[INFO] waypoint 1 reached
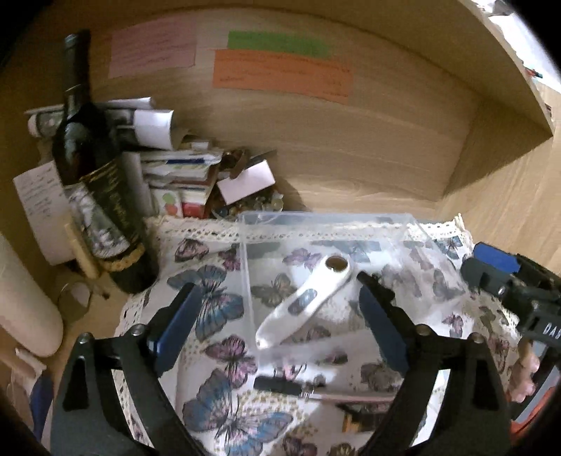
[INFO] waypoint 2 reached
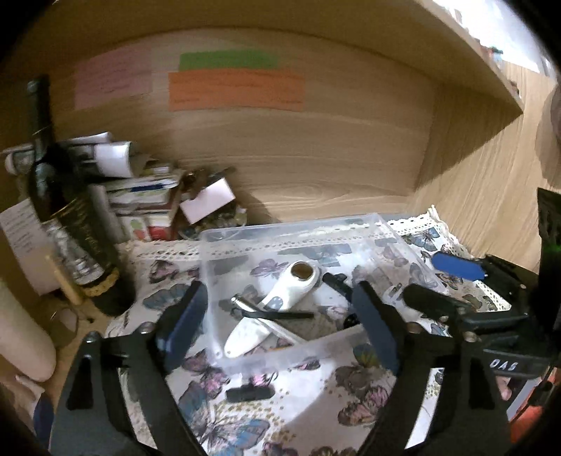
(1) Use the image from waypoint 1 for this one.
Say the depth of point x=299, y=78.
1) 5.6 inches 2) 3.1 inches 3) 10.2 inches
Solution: 3)
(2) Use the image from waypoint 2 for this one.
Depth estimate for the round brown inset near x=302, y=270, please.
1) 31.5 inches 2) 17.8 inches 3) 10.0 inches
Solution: 3)
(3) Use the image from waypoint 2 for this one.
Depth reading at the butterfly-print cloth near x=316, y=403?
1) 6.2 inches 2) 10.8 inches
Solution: 1)
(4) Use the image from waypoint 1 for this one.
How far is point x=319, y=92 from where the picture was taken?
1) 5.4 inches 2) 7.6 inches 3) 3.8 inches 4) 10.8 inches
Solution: 4)
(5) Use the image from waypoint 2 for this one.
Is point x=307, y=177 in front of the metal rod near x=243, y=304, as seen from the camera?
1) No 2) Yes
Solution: 1)
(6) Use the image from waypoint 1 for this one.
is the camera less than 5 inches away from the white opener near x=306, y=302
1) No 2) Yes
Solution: 1)
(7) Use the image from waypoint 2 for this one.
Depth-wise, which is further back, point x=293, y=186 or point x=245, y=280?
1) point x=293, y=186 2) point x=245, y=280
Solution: 1)
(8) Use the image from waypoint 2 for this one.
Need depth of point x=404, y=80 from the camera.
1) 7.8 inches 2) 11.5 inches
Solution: 2)
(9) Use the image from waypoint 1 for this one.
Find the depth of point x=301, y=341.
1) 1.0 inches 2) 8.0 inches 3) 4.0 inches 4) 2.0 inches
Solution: 2)
